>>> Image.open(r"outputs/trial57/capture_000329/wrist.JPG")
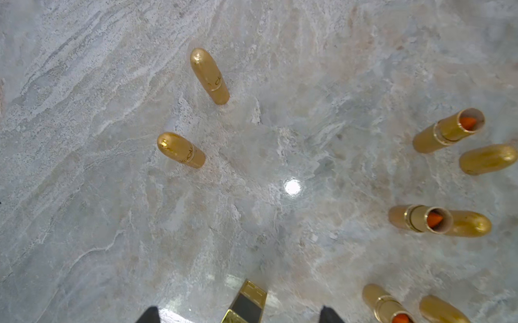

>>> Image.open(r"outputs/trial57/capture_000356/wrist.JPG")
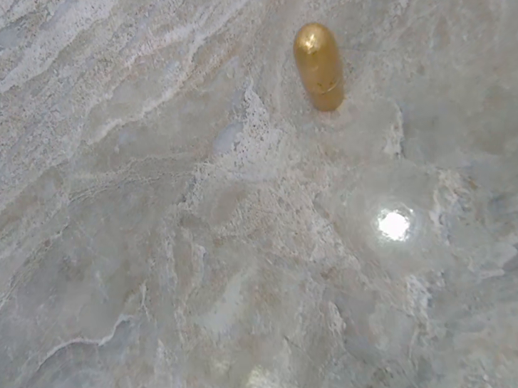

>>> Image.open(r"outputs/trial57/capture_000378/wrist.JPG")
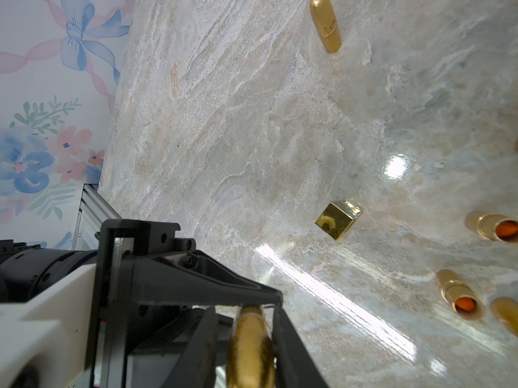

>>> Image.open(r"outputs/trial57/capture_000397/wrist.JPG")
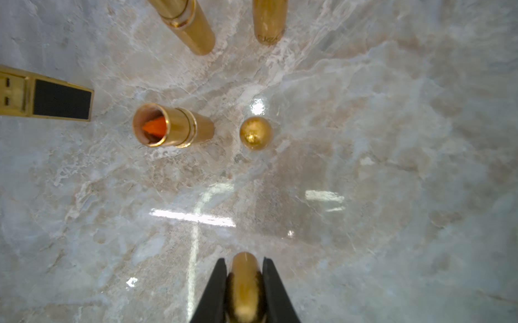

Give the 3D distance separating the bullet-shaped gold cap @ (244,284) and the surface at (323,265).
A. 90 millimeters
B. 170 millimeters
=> A
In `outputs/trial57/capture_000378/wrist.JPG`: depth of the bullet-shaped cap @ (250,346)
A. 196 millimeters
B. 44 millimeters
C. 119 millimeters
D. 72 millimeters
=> D
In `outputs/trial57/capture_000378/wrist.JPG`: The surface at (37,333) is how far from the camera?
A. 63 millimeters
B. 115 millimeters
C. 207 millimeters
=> A
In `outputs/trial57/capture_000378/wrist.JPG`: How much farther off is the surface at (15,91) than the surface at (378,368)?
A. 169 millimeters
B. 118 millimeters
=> A
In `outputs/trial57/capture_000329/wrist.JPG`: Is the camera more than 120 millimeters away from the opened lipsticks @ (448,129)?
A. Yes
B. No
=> A
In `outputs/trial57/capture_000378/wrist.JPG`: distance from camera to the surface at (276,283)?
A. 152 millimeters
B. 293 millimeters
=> B
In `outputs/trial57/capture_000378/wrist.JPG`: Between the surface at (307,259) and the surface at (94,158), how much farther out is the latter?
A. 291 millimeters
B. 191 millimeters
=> A
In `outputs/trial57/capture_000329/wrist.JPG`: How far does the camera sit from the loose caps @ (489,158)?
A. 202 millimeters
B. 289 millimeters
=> A
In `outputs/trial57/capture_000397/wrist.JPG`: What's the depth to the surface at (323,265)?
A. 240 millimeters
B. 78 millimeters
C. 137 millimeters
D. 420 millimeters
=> C
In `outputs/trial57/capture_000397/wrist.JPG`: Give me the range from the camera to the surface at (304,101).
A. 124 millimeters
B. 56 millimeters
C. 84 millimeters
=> A
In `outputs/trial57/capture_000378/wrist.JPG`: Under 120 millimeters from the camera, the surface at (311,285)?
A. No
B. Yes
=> A
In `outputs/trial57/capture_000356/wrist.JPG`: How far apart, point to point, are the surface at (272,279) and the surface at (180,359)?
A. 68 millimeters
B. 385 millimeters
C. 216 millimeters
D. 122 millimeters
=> A
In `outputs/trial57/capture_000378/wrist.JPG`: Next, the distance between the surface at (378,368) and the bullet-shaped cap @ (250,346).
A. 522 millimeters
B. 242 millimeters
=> B
